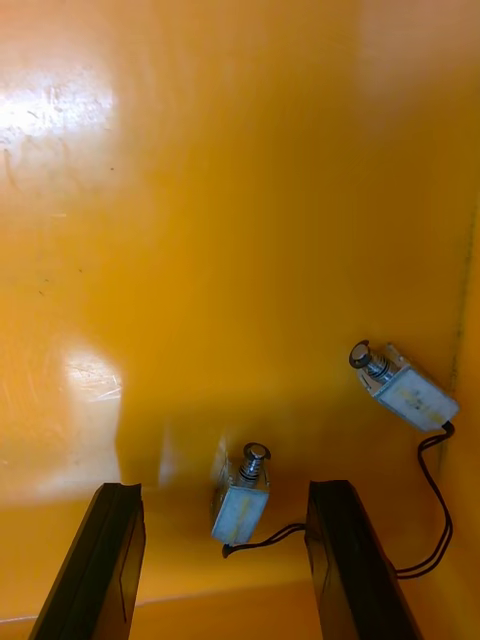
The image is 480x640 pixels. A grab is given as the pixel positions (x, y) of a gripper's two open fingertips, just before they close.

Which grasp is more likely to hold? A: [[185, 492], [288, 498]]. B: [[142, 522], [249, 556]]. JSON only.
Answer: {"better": "A", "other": "misses"}

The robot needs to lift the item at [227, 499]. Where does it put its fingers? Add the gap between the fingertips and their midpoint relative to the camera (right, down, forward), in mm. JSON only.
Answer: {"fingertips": [[176, 480], [300, 498]], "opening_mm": 35, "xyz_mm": [3, 48, 106]}

